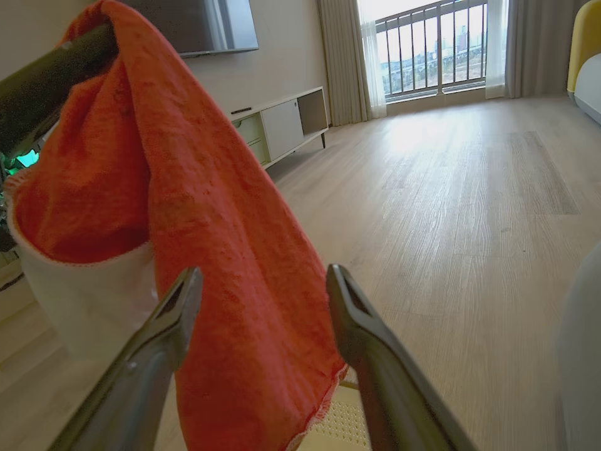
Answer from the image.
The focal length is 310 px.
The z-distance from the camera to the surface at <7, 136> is 0.14 meters.
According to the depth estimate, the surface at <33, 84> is 0.14 meters from the camera.
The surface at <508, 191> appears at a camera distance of 1.31 meters.
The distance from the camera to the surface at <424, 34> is 3.12 meters.
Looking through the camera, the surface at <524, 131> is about 1.96 meters away.
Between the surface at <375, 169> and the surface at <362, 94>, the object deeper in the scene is the surface at <362, 94>.
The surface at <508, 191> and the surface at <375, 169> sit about 0.73 meters from each other.
